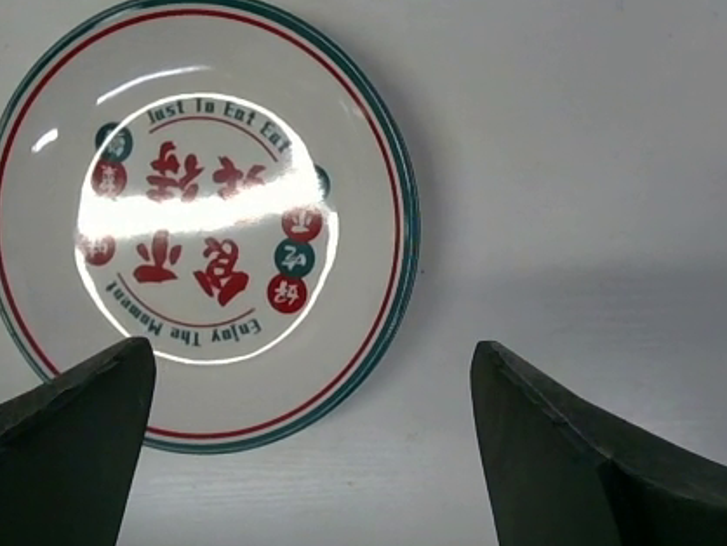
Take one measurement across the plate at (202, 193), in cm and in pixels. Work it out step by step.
True span ~ 19.8 cm
Opposite edges: (12, 99), (392, 336)
Apparent span = sqrt((392 - 12)**2 + (336 - 99)**2) = 448 px
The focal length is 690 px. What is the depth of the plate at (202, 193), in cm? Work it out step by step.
Depth = focal length * true span / apparent span = 690 * 19.8 / 448 = 30.5 cm
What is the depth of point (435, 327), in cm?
30.3
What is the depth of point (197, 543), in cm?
33.5
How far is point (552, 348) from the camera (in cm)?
29.5
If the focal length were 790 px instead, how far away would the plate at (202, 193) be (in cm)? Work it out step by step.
Depth = focal length * true span / apparent span = 790 * 19.8 / 448 = 34.9 cm
